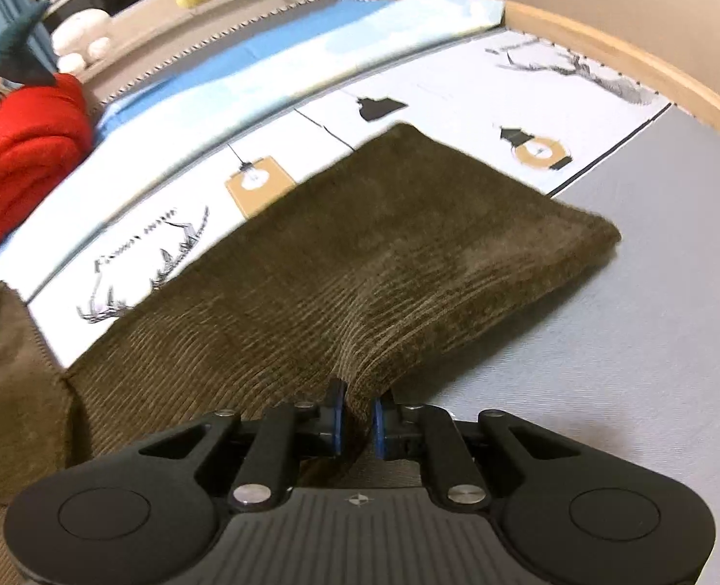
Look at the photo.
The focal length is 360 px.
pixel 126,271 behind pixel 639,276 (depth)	0.067 m
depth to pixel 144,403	0.135 m
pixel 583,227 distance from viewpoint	0.149 m
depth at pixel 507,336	0.152 m
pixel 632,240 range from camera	0.166 m
